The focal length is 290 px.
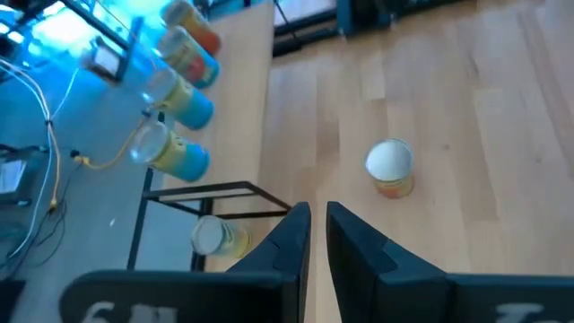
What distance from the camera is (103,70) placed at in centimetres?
260.6

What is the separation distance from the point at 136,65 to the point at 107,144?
783mm

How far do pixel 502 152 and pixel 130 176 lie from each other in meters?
2.202

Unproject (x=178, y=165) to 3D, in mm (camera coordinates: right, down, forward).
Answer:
(-170, 2, 447)

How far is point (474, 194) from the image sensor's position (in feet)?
1.456

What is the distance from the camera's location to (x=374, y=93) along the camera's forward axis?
0.577 meters

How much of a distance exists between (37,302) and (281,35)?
8.183 ft

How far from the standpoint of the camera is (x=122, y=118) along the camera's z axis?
7.862 ft

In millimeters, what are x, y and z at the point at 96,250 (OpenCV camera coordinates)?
(-1304, 583, 1942)

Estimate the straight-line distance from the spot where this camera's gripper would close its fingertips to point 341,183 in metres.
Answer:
0.438

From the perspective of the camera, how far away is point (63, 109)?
2860mm

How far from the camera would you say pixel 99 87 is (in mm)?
2748

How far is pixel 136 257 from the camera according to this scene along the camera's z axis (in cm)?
176.5

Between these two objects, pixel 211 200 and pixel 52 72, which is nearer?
pixel 211 200

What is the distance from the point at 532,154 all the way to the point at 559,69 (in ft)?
0.503

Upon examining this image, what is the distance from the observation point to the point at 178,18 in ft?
1.696

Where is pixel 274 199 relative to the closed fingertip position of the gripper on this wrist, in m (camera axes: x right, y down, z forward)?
(-0.034, 0.038, 0.366)

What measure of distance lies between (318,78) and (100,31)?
9.295ft

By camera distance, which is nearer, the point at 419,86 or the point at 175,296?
the point at 175,296

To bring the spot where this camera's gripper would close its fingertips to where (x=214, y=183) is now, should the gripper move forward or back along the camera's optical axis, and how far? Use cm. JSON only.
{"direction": "forward", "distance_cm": 35.9}

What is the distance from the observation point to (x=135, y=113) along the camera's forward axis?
2351 millimetres

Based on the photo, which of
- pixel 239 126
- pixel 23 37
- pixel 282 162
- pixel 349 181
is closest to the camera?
pixel 239 126

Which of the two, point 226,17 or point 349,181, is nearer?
point 349,181

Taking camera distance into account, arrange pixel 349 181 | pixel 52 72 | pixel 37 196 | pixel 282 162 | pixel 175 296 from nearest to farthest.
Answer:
pixel 175 296
pixel 349 181
pixel 282 162
pixel 37 196
pixel 52 72

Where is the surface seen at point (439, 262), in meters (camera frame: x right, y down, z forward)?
(0.224, 0.147, 0.431)

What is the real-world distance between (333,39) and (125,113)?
228.6 centimetres

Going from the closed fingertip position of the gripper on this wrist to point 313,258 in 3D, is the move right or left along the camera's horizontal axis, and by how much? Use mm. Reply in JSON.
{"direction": "right", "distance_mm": 32}
